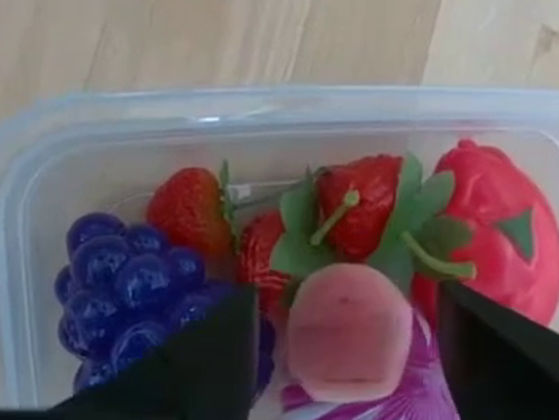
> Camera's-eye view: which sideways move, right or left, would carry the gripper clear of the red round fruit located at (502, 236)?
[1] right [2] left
2
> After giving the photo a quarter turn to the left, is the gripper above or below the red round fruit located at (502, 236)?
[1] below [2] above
1
